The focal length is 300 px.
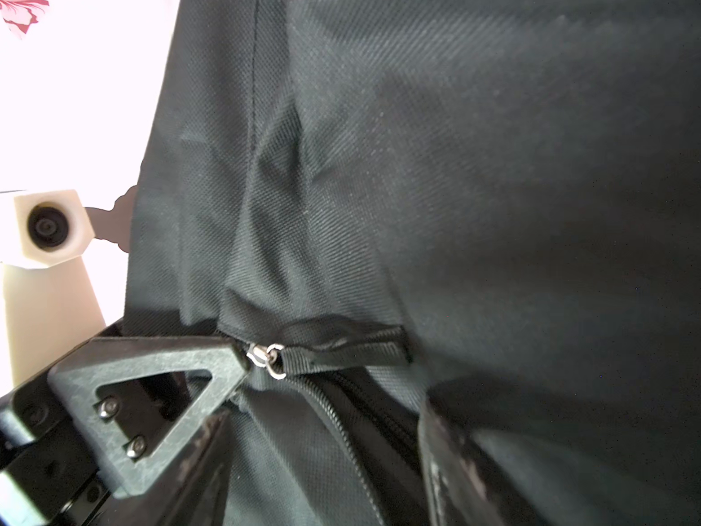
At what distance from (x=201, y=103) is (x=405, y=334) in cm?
10.4

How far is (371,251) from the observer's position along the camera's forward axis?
0.312 feet

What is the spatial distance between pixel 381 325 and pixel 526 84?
7.0cm

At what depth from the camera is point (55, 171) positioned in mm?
402

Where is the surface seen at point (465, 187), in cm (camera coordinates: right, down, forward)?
(2.7, -1.7, 7.5)

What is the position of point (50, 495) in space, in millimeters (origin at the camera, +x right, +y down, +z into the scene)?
(-121, 87, 114)

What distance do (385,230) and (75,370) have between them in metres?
0.14

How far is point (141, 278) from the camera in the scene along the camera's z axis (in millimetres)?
137

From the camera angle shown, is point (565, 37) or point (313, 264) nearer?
point (565, 37)

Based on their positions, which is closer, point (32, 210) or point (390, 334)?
point (390, 334)

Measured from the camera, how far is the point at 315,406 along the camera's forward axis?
114 mm

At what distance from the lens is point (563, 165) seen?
0.07 metres

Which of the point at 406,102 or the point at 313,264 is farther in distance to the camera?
the point at 313,264

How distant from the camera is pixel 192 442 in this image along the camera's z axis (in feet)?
0.26

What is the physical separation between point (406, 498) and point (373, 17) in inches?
5.02

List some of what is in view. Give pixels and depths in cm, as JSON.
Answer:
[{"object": "zipper slider", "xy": [262, 357], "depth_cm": 11.8}]

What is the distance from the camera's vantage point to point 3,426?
10.8 cm

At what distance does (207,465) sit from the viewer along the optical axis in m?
0.08
